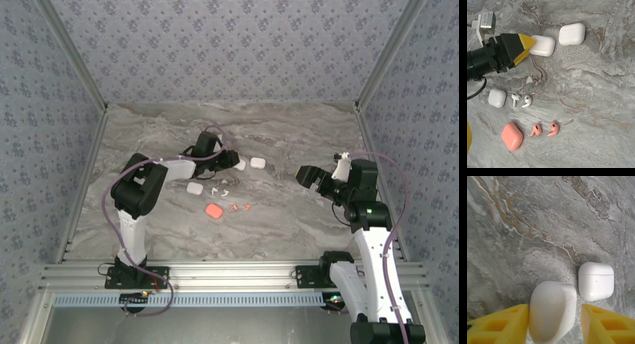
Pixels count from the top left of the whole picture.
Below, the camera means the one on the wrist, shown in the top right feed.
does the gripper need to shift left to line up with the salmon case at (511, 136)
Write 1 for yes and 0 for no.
1
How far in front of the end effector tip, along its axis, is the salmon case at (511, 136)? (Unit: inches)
8.4 in
